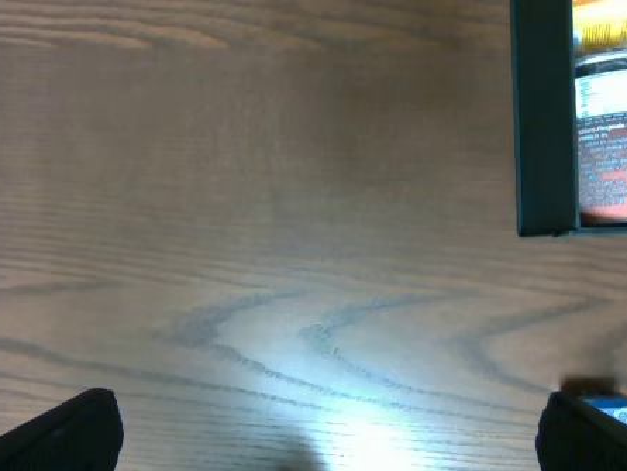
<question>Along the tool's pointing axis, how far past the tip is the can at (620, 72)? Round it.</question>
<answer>0.21 m</answer>
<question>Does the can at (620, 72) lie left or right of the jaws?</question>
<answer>Right</answer>
